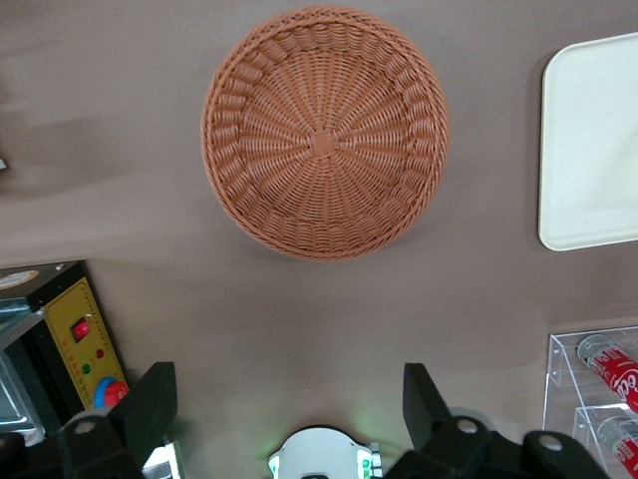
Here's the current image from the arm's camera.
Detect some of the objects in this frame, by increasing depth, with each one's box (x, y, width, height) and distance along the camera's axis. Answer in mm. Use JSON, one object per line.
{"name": "round wicker basket", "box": [202, 7, 247, 253], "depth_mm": 489}
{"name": "black and yellow machine", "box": [0, 261, 128, 172], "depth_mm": 502}
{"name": "white rectangular tray", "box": [538, 33, 100, 217], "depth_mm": 524}
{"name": "red soda bottle", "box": [577, 334, 61, 79], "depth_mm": 570}
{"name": "clear acrylic rack", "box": [543, 326, 95, 153], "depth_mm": 649}

